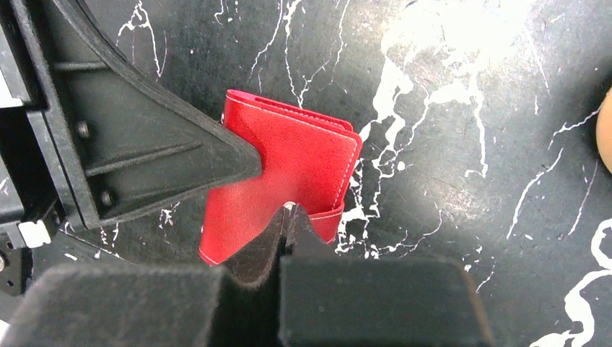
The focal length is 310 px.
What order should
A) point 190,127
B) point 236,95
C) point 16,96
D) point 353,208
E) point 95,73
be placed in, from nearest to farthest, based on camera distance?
point 16,96
point 95,73
point 190,127
point 236,95
point 353,208

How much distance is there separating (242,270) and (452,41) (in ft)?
0.477

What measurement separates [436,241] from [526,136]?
7.2 centimetres

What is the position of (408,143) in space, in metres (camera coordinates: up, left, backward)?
(0.018, -0.055, -0.169)

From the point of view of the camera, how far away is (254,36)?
0.557 feet

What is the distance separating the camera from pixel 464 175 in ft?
0.551

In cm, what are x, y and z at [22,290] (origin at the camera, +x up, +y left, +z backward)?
(-9.9, 24.7, -26.9)

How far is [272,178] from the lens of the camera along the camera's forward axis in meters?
0.173

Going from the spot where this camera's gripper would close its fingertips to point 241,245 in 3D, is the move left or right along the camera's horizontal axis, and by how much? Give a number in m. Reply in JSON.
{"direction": "left", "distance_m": 0.031}

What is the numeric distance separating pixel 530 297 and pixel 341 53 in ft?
0.577

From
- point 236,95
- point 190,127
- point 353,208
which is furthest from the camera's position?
point 353,208

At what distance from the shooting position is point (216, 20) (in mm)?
172

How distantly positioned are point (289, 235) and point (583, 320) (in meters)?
0.190

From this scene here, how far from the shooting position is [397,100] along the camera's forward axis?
16.4cm

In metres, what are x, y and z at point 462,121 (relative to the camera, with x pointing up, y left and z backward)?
(0.028, -0.080, -0.161)

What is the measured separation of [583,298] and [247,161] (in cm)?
20.1

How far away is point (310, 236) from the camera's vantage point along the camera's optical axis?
10.3 cm

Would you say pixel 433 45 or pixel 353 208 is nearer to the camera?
pixel 433 45

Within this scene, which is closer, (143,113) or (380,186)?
(143,113)

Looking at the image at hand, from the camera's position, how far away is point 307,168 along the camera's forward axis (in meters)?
0.168

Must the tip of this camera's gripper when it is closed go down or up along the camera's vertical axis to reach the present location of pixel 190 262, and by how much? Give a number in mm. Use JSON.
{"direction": "down", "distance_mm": 44}

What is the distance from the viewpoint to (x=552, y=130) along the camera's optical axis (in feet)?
0.502

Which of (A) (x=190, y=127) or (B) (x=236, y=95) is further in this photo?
(B) (x=236, y=95)

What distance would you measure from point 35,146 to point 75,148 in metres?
0.015

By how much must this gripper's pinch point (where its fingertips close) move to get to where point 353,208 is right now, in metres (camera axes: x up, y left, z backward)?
(-0.001, -0.036, -0.037)

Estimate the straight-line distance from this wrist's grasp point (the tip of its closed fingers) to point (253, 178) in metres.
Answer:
0.038

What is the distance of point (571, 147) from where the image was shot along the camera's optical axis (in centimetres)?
15.3
